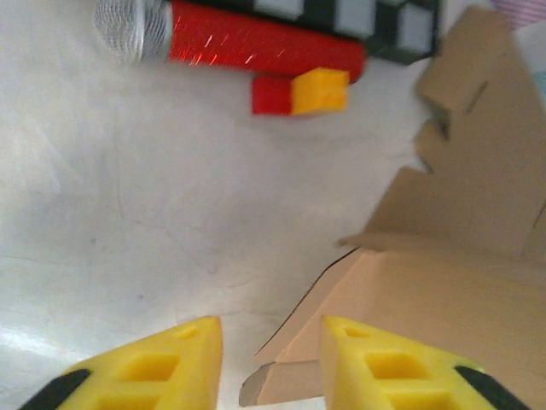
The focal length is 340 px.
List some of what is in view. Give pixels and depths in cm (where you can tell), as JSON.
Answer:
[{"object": "box", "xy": [282, 380]}, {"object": "red microphone", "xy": [255, 46], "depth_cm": 26.3}, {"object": "red-and-yellow block", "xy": [299, 93], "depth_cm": 29.5}]

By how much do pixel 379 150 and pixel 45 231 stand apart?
336mm

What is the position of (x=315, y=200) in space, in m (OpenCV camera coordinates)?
(0.050, -0.006, 0.354)

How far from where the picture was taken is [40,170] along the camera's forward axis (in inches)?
9.43

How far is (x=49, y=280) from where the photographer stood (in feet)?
0.819

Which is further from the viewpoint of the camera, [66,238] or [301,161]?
[301,161]

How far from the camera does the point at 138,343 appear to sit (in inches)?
2.87

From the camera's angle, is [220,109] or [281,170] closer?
[220,109]

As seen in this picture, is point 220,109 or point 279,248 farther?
point 279,248

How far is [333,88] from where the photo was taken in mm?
277

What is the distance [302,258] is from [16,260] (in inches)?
9.71

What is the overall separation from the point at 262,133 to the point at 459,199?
0.316 meters

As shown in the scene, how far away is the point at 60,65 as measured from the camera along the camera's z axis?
23.8cm

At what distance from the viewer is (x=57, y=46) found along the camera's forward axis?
0.774ft

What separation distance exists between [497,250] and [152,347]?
0.599m

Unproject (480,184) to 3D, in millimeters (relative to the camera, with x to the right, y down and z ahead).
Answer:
(310, -32, 484)

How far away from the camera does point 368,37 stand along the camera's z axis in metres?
0.312

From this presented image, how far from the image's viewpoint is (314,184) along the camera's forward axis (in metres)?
0.351
